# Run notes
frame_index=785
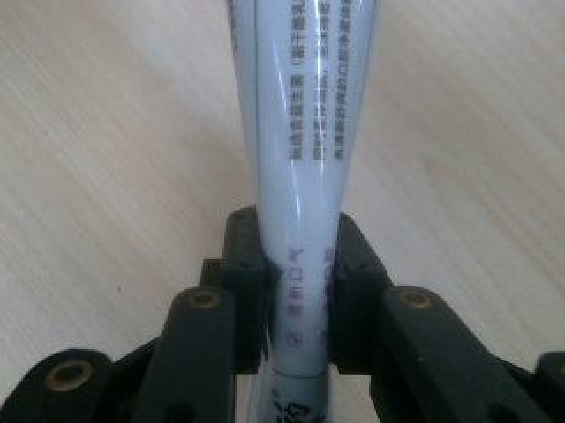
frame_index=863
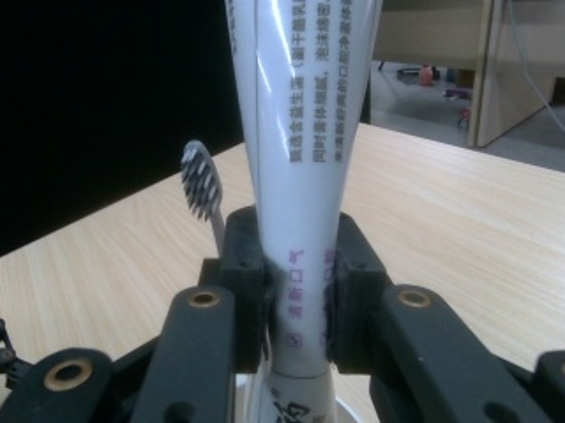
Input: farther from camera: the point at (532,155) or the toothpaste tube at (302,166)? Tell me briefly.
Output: The more distant is the point at (532,155).
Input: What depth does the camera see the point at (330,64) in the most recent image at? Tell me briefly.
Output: It's about 6.9 cm away.
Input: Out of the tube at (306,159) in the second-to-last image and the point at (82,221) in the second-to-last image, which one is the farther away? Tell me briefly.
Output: The point at (82,221) in the second-to-last image, I'd say.
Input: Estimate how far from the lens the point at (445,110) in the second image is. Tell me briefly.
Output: Around 231.8 cm.
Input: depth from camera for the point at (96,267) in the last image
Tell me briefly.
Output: That's 39.8 cm.
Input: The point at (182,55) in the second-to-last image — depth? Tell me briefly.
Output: I'd estimate 16.2 cm.
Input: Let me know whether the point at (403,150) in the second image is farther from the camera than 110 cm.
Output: No.
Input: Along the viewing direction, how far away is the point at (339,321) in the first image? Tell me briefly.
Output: Maybe 7.9 cm.
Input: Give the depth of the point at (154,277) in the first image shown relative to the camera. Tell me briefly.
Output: About 15.2 cm.
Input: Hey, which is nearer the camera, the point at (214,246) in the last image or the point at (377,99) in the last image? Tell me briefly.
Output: The point at (214,246) in the last image is closest.
